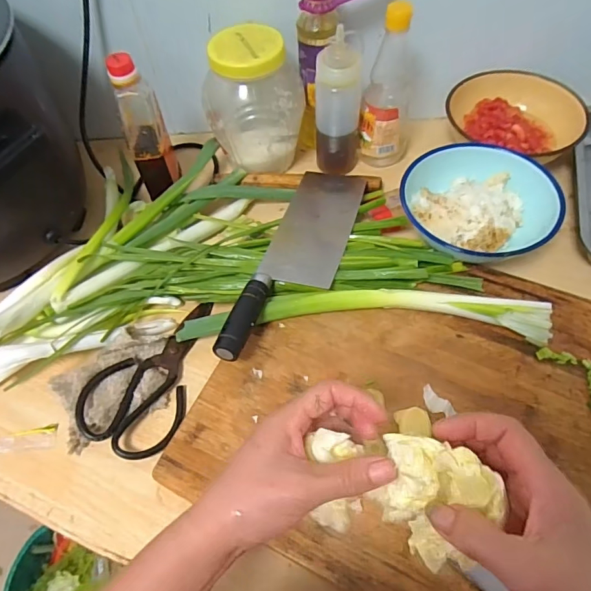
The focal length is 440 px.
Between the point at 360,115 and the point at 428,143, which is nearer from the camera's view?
the point at 360,115

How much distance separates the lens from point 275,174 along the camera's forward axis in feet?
1.98

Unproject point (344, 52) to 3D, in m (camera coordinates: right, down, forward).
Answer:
(0.056, -0.275, 0.496)

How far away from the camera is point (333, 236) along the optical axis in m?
0.51

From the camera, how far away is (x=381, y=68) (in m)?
0.53

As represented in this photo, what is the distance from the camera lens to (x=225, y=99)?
54.6 cm

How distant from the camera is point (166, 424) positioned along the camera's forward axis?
454 millimetres

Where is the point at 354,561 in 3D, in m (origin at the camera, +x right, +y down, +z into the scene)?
(0.049, 0.219, 0.360)

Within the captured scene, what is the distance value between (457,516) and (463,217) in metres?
0.35

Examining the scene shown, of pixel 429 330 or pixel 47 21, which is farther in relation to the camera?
pixel 47 21

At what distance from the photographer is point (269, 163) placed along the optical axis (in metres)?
0.59

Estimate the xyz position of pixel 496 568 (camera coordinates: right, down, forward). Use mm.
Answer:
(95, 130, 208)

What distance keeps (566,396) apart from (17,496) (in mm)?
538

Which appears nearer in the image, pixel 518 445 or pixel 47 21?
pixel 518 445

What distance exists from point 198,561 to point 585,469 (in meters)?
0.35

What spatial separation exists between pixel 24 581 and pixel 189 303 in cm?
74.0

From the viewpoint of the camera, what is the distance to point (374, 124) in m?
0.57

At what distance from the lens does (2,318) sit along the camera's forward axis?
1.471 ft

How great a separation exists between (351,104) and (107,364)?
1.369 ft

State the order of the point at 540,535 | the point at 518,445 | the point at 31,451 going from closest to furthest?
the point at 540,535, the point at 518,445, the point at 31,451

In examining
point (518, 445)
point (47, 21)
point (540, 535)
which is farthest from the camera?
point (47, 21)

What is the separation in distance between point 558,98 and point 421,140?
17.5cm

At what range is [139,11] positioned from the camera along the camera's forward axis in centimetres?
53.3
